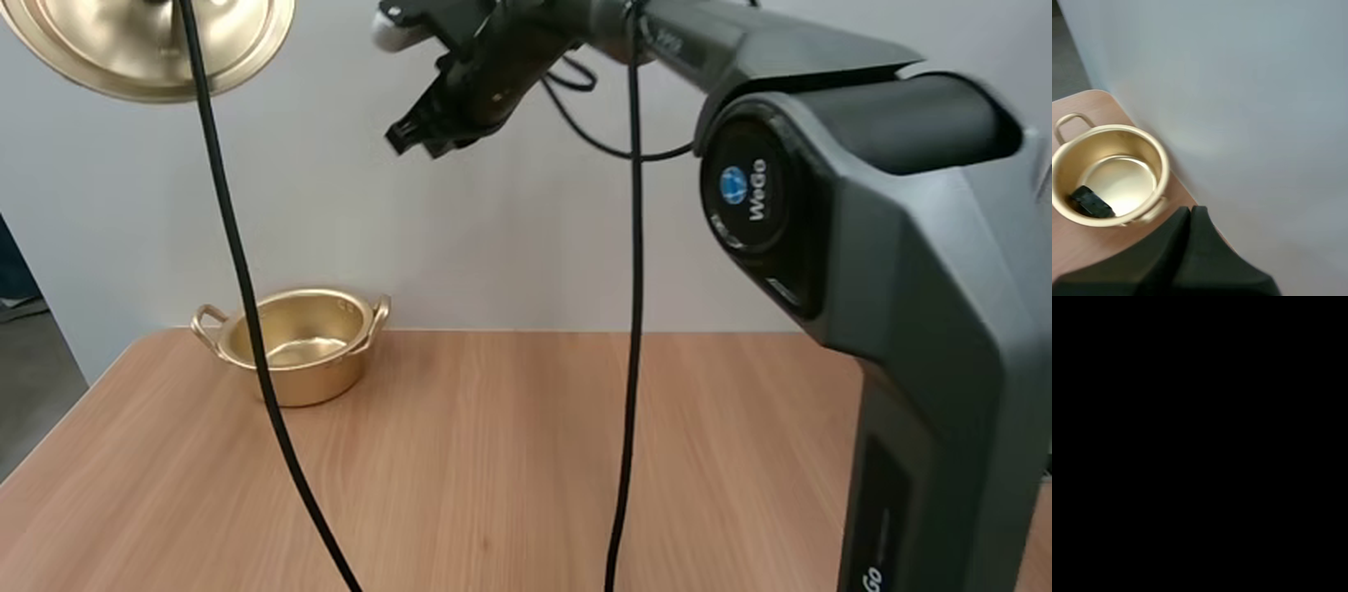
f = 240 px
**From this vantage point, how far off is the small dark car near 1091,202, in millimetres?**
About 338mm.

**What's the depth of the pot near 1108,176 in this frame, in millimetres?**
It's about 427mm away.

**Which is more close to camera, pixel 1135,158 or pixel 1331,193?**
Closer: pixel 1331,193

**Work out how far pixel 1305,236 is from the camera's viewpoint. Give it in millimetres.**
206mm, roughly.

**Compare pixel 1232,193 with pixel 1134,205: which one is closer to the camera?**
Pixel 1232,193 is closer.

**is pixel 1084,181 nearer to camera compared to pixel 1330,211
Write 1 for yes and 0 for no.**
0

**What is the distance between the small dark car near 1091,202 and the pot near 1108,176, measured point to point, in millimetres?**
The distance is about 93mm.

